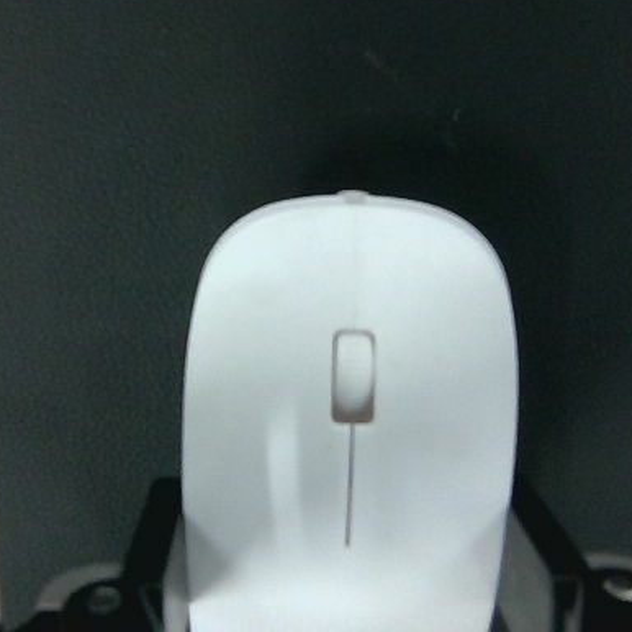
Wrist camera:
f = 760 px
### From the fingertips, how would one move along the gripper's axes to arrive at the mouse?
The fingertips need to go 1 mm to the right, 33 mm up and 20 mm back.

